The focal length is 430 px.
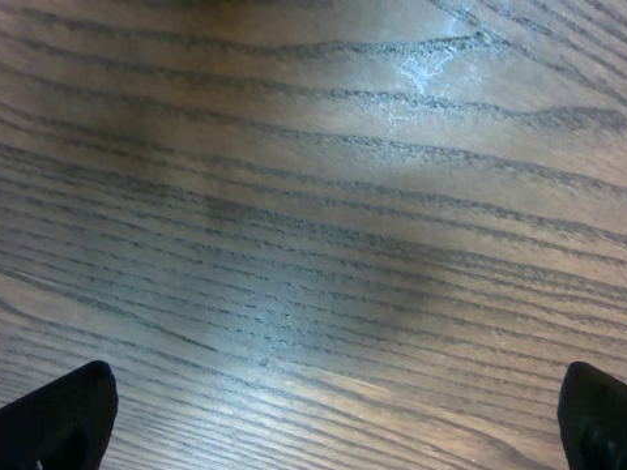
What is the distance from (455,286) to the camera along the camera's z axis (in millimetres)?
142

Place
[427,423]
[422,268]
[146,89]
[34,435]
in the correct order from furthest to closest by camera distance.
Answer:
[427,423] > [422,268] > [146,89] > [34,435]

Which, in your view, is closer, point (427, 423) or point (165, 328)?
point (165, 328)

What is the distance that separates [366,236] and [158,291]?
0.069 meters

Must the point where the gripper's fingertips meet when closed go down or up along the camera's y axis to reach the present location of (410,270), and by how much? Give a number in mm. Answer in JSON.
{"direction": "up", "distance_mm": 22}

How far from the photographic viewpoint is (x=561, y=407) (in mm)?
85

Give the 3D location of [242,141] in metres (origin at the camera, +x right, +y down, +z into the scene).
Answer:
(-0.020, -0.027, 0.122)

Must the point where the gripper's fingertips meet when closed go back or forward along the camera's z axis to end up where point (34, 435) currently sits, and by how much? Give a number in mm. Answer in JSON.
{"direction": "back", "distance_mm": 23}

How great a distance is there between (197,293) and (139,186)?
0.126 ft

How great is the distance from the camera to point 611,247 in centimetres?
13.9

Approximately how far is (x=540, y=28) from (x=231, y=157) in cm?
9.3

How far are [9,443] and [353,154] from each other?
0.100m

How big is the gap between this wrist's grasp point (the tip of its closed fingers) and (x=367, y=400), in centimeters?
7.3

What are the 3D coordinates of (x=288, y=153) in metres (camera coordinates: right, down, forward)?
(-0.007, -0.024, 0.124)

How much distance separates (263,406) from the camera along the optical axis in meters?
0.159

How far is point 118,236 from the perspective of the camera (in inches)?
5.18

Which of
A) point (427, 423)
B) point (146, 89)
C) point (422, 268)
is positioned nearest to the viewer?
point (146, 89)

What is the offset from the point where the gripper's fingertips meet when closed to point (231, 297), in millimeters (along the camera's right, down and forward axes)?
(-29, -14, 46)

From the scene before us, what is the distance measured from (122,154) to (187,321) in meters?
0.057

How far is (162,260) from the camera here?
0.135 metres

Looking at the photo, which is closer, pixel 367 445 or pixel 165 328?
pixel 165 328

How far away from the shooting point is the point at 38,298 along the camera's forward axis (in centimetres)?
13.8

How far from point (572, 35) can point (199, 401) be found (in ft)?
0.552

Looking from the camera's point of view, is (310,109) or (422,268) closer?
(310,109)

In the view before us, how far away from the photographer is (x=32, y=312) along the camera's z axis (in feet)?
0.460

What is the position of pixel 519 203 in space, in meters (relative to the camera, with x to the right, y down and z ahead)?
(0.065, -0.010, 0.132)

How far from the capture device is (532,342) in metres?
0.153
